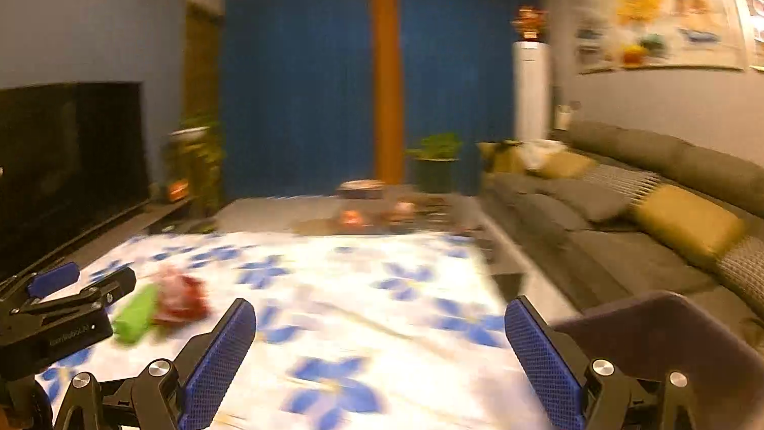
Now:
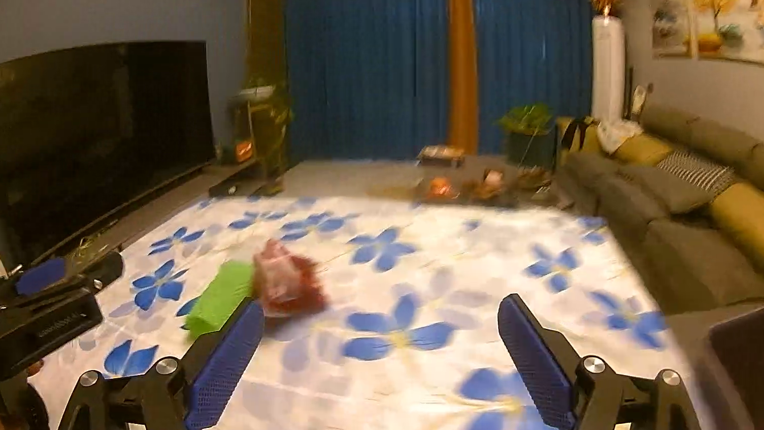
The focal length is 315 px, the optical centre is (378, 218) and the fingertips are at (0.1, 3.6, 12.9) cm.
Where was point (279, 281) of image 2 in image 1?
[169, 294]
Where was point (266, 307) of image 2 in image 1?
[164, 314]
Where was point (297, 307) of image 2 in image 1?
[189, 315]
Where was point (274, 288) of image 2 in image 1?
[165, 299]
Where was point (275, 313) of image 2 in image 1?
[171, 318]
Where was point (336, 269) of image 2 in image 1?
[225, 289]
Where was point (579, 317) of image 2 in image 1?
[413, 320]
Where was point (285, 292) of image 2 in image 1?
[174, 302]
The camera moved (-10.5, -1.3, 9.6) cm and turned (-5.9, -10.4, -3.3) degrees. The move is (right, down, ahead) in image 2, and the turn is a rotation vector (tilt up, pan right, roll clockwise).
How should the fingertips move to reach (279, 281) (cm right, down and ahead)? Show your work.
Same point in image 1: (169, 294)
Lens distortion: too large to triangulate
Depth ≈ 26.9 cm
Right of the camera ≈ -8.9 cm
Down from the camera ≈ 5.7 cm
Offset = (right, down, depth) − fingertips = (-8.9, 5.7, 26.9) − (0.1, 3.6, 12.9) = (-9.0, 2.1, 14.0) cm
Between the fingers? no
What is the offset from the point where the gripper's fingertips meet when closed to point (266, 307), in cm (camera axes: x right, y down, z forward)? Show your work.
Same point in image 1: (164, 314)
Lens distortion: too large to triangulate
Depth ≈ 26.1 cm
Right of the camera ≈ -10.0 cm
Down from the camera ≈ 8.0 cm
Offset = (right, down, depth) − fingertips = (-10.0, 8.0, 26.1) − (0.1, 3.6, 12.9) = (-10.1, 4.4, 13.2) cm
Between the fingers? no
